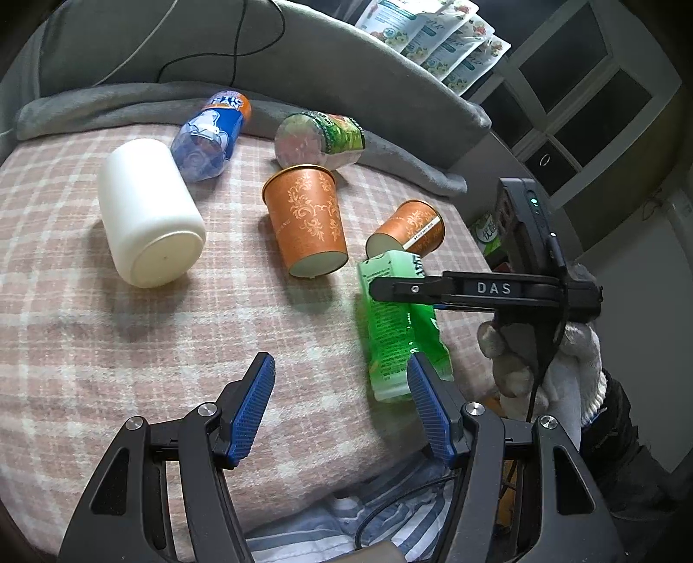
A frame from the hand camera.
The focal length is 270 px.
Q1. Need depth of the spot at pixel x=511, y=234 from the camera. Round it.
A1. Its depth is about 17 centimetres.

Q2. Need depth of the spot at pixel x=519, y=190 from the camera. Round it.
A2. Its depth is about 15 centimetres.

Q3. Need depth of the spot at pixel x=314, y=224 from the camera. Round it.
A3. Its depth is about 20 centimetres.

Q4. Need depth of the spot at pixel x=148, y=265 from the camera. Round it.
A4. Its depth is about 13 centimetres.

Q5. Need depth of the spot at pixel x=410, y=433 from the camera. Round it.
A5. Its depth is about 21 centimetres.

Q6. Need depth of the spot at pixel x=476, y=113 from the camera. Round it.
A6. Its depth is about 41 centimetres.

